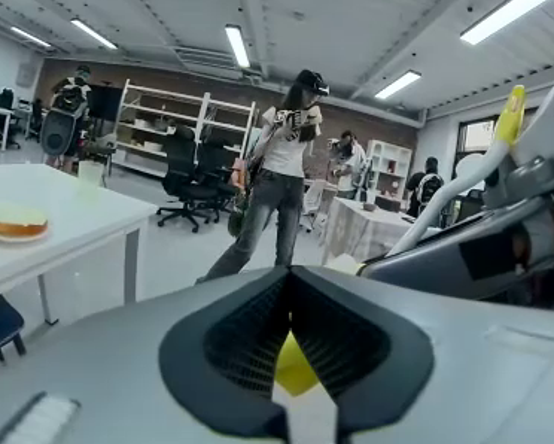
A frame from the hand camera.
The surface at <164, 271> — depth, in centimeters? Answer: That's 166.9 centimeters.
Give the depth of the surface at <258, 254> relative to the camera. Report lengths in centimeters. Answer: Maybe 243.7 centimeters.
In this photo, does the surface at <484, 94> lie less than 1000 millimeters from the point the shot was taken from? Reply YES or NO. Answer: NO.
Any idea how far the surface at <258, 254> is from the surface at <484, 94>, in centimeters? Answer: Just about 420.9 centimeters.
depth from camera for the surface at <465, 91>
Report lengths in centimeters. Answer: That's 262.2 centimeters.
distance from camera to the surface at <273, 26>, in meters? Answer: Approximately 2.333 meters.
